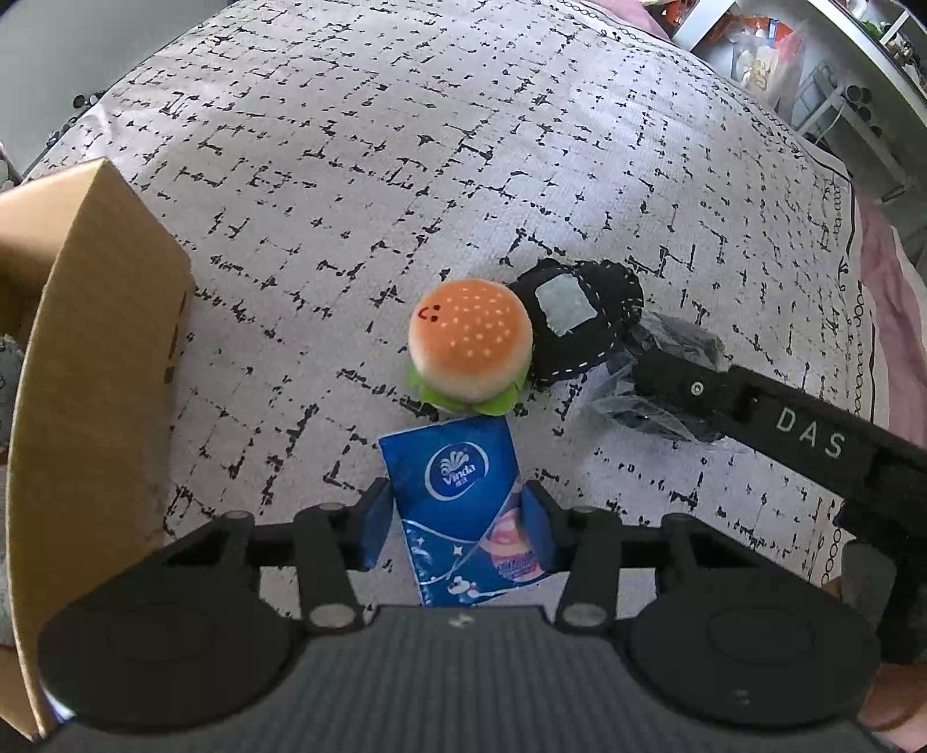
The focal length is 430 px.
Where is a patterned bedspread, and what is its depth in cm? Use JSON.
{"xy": [336, 158], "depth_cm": 22.6}
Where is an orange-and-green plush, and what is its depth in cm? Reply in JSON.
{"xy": [497, 406], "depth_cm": 16.6}
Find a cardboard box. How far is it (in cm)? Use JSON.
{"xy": [94, 281], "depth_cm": 10.3}
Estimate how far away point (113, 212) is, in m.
0.106
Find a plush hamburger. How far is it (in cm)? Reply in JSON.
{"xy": [471, 328], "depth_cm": 16.5}
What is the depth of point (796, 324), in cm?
24.0
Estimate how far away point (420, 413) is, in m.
0.183
